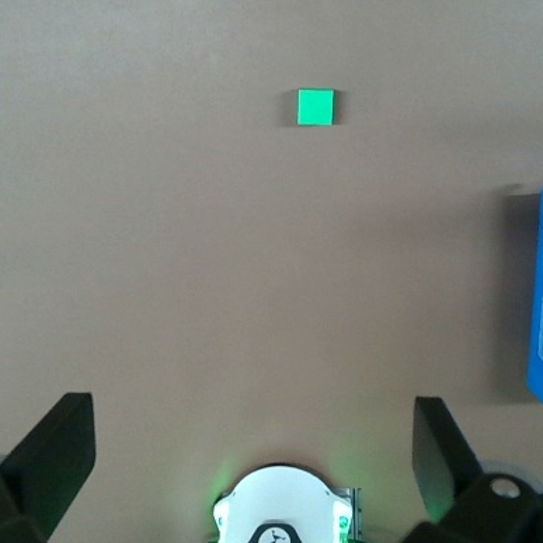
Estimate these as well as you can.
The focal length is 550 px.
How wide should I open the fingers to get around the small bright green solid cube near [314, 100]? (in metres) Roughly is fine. Maybe 0.04m.
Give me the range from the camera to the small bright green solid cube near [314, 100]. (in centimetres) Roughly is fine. Estimated at 55cm.
